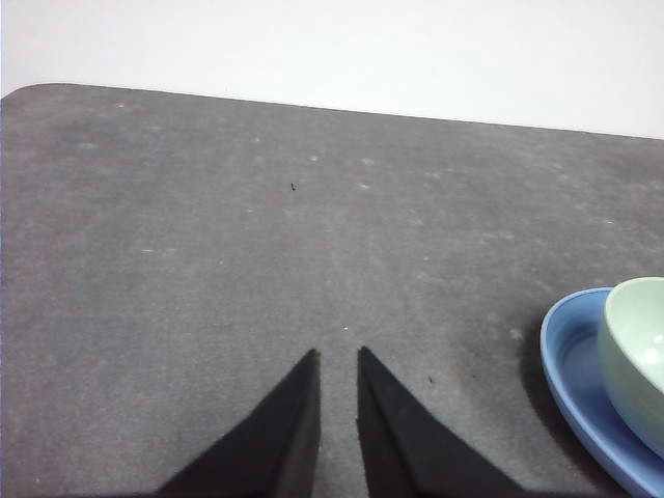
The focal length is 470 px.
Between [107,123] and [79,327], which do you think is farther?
[107,123]

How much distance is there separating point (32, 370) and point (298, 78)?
543 millimetres

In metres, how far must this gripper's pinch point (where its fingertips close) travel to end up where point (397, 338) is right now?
0.190

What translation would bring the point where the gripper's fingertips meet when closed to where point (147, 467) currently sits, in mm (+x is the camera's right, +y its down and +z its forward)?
(-88, 69, 91)

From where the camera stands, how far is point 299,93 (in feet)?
2.282

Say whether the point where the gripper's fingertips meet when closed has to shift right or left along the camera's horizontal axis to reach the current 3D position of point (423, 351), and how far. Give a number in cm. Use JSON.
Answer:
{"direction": "right", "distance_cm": 5.3}

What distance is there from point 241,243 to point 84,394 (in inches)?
6.51

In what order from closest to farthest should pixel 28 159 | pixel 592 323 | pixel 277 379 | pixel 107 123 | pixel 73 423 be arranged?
pixel 73 423
pixel 277 379
pixel 592 323
pixel 28 159
pixel 107 123

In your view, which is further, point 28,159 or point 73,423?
point 28,159

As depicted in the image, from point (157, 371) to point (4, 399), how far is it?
2.80 inches

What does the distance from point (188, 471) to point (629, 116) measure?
2.989ft

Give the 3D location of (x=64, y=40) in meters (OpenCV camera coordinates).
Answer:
(-0.359, -0.273, 0.617)

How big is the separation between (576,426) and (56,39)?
0.715 meters

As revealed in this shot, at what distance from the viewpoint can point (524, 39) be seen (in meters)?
0.692

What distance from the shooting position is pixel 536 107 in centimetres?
75.5

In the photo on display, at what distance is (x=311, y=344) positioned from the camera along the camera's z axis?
0.959ft

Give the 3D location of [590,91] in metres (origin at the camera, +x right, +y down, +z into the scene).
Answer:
(0.398, -0.250, 0.751)

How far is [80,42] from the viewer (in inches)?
24.43

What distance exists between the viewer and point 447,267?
38.9 centimetres

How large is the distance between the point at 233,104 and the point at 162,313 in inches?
17.62

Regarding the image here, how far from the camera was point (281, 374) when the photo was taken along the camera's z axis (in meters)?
0.270

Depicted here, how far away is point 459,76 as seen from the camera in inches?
27.95

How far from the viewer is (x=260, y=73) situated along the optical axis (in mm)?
672

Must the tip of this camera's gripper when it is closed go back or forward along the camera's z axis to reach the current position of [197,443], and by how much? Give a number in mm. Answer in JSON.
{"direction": "forward", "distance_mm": 104}

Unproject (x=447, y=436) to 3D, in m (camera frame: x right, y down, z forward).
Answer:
(0.018, 0.032, 0.080)

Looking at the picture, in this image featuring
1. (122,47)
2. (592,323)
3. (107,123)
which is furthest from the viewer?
(122,47)
